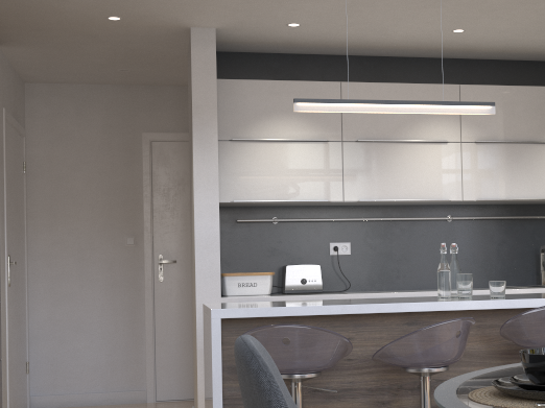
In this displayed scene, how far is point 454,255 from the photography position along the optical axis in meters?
4.39

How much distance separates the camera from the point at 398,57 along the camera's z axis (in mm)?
6540

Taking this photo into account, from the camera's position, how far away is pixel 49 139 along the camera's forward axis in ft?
24.3

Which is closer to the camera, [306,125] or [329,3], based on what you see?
[329,3]

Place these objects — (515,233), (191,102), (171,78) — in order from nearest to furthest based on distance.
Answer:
(191,102)
(515,233)
(171,78)

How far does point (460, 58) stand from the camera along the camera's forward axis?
6.59 m

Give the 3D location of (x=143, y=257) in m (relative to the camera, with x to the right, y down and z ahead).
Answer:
(-1.00, 0.42, 7.42)

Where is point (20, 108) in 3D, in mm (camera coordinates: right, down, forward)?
(-1854, -706, 7164)

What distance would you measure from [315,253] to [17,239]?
2156 mm

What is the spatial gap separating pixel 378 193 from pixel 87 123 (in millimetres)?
2571

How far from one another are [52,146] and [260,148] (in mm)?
2103

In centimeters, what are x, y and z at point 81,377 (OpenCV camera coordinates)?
(-146, 134, 730)

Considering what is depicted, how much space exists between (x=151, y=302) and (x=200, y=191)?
1.96m

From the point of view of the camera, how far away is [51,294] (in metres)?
7.32

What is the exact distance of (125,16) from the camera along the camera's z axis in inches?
218

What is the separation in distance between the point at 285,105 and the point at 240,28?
594 mm

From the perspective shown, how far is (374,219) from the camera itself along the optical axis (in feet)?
20.9

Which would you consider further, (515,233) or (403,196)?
(515,233)

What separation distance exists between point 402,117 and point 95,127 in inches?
101

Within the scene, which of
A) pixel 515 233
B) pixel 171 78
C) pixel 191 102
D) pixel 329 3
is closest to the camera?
pixel 329 3

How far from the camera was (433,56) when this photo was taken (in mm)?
6542

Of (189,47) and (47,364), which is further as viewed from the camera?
(47,364)

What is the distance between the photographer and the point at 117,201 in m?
7.43
